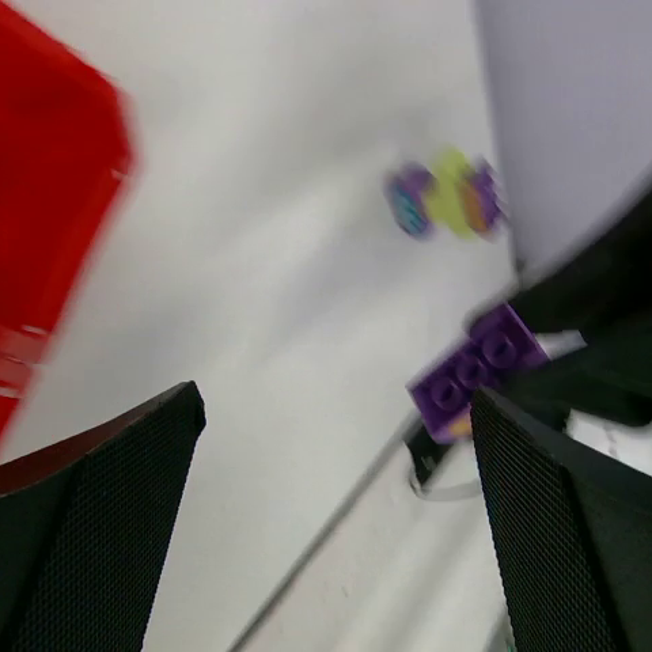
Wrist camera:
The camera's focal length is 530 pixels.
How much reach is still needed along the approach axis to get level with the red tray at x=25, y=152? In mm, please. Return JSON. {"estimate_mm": 153}
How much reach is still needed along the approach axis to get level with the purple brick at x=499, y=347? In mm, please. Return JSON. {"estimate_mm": 58}
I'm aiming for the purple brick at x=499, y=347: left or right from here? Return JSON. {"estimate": "right"}
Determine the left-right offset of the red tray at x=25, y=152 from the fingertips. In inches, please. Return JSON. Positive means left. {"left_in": 6.3}
